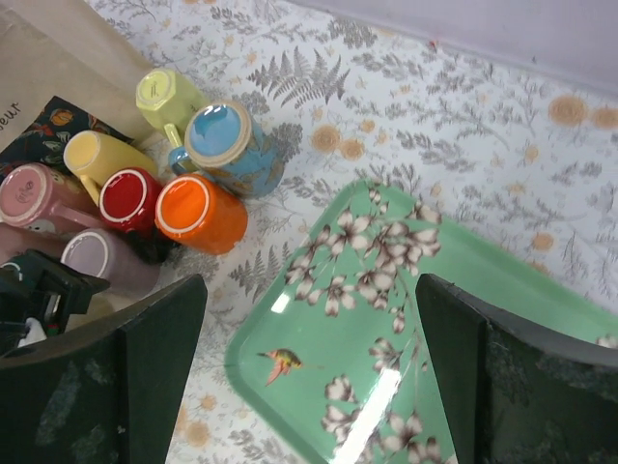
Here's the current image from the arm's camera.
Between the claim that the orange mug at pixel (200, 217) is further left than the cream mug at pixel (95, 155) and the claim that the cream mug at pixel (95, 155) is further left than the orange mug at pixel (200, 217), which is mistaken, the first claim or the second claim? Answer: The first claim
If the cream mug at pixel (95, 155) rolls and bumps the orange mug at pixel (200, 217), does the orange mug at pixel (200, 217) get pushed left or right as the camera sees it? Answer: Right
